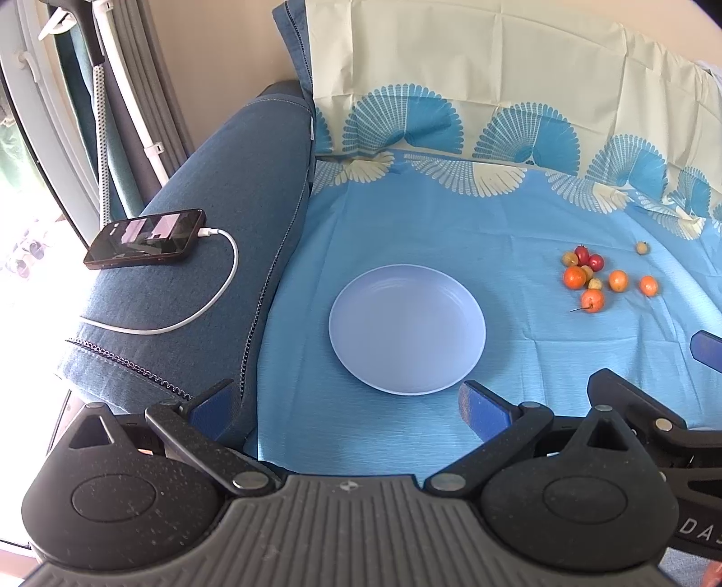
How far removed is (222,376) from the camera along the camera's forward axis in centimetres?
32.8

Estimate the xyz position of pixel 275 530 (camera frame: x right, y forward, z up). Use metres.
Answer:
(-0.013, 0.047, -0.039)

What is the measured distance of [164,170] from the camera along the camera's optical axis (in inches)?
28.17

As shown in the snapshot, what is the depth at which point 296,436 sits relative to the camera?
0.350 metres

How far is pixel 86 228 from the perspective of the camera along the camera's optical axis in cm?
81.9

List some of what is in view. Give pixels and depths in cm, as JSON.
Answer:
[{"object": "plate", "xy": [408, 329], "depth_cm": 43.2}]

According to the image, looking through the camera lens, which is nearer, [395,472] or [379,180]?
[395,472]

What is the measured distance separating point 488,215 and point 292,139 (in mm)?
394

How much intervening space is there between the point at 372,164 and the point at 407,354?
1.477 feet

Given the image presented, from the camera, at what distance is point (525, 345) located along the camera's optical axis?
1.343 feet

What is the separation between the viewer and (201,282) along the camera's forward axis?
321 millimetres

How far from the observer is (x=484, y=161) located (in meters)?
0.662

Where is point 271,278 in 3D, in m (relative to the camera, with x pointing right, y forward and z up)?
(-0.116, 0.473, 0.035)

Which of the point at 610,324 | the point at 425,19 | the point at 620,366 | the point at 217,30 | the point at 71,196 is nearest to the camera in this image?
the point at 620,366

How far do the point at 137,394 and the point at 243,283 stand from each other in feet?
0.626

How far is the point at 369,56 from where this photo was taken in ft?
1.791

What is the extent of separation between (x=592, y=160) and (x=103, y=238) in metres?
0.965

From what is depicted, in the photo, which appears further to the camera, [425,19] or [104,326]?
[425,19]
